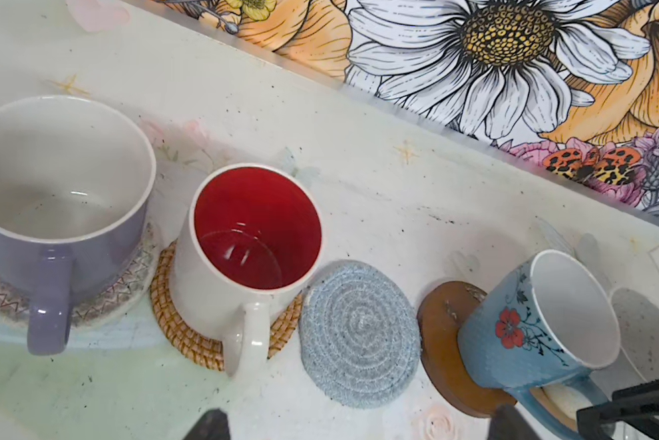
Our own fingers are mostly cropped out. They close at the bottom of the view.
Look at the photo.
Operator: From the camera, how far is the bare grey spiral coaster at (359,341)? Answer in a sentence.
Robot: Measured from the camera, the bare grey spiral coaster at (359,341) is 0.350 m away.
Operator: Is the brown disc coaster at (445,341) found on the right side of the jaws from the camera's view? (yes/no)
Robot: yes
Operator: gripper pushed 0.1 m where it points... still short of the brown disc coaster at (445,341)? (yes/no)
Robot: yes
Operator: Along the gripper's pointing direction, how far is the fingertip plane from the beaded coaster at (2,306)? Answer in a sentence.
Robot: The remaining forward travel before the fingers are even with the beaded coaster at (2,306) is 0.143 m.
Operator: from the fingertips, is the red-inside white mug under 0.4 m away
(yes/no)
Robot: yes
Operator: Could you estimate how far the rattan coaster at (182,341) is from the fingertips of the gripper? Answer in a sentence.
Robot: The gap from the gripper tips to the rattan coaster at (182,341) is around 0.234 m.
Operator: Exercise: find the lateral displacement from the fingertips to the beaded coaster at (2,306). Answer in a sentence.
Robot: I need to move sideways to line up with the beaded coaster at (2,306), and the move is 0.205 m left.
